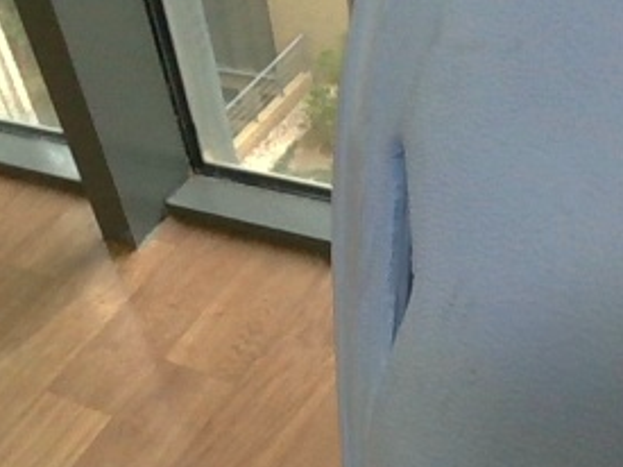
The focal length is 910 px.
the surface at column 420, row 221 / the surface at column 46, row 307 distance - 46 inches
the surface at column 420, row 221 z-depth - 3 inches
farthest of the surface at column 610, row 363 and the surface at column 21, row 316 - The surface at column 21, row 316
